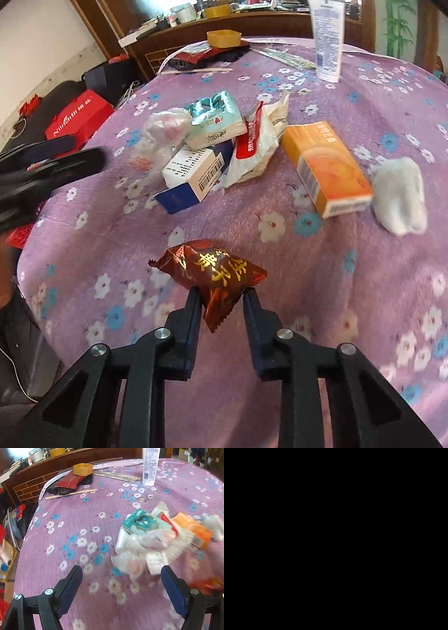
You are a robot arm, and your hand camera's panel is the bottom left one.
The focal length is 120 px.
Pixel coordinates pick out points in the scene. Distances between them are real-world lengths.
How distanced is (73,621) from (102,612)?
5.5 cm

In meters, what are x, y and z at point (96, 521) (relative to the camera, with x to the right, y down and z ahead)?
(-0.039, -0.045, 0.293)

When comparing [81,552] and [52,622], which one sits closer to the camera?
[52,622]

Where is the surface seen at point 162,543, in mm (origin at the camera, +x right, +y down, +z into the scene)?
(63, 6, 139)

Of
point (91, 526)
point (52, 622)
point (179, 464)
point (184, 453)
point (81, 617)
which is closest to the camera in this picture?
point (52, 622)

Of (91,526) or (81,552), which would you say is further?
(91,526)

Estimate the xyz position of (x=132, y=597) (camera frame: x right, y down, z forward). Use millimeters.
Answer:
(32, 97, 180)

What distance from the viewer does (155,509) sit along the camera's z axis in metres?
0.26

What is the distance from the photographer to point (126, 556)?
0.561 feet

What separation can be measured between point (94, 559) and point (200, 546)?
0.23 metres

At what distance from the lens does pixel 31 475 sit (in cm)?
67.8

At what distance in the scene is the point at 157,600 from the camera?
17.0 cm

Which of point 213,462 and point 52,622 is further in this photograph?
point 213,462

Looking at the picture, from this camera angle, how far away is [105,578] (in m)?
0.20

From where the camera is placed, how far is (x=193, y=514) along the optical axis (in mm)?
282

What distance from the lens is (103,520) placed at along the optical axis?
0.29 metres

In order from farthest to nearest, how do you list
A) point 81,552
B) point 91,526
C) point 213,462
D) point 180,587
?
point 213,462
point 91,526
point 81,552
point 180,587

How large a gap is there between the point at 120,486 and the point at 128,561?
30.9 cm

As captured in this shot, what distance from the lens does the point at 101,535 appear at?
0.26m

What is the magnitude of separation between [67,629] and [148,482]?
46.2 cm

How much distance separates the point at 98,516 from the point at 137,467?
37.9cm

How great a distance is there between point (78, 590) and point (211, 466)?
11.856 ft

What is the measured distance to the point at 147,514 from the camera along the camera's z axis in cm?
21.6
